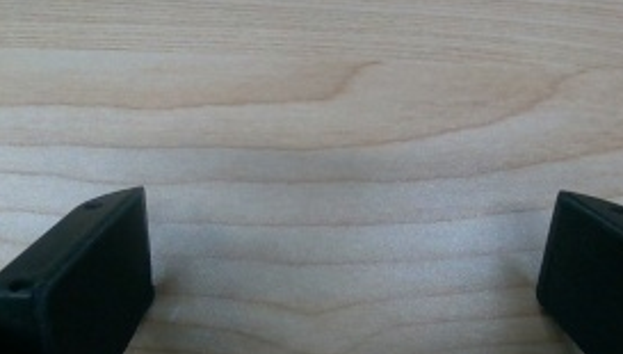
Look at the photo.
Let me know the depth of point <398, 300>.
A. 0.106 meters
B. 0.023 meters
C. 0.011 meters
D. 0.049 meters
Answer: A
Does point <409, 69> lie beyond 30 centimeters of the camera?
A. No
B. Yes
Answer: A
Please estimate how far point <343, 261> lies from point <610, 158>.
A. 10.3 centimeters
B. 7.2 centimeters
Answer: B
